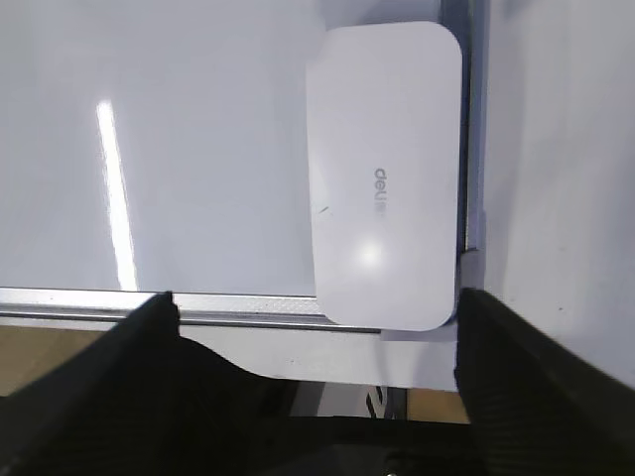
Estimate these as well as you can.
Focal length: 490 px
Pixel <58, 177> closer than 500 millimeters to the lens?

yes

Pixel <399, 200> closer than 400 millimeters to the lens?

yes

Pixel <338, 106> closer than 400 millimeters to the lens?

yes

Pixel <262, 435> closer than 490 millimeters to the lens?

yes

